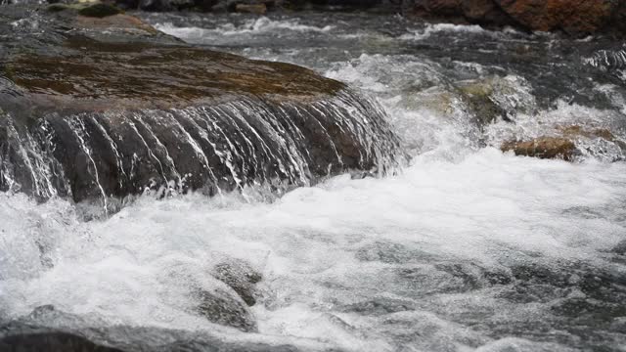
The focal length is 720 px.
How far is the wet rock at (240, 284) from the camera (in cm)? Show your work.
Endpoints: (214, 265), (256, 301)
Real span ≈ 34.1 cm
Span in pixels = √((256 − 214)² + (301 − 265)²) = 55 px
Depth = focal length × real span / span in pixels = 720 × 34.1 / 55 = 446.4 cm
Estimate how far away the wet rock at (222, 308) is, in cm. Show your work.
Endpoints: (195, 307), (255, 324)
Real span ≈ 34.9 cm
Span in pixels = √((255 − 195)² + (324 − 307)²) = 62 px
Depth = focal length × real span / span in pixels = 720 × 34.9 / 62 = 405.3 cm
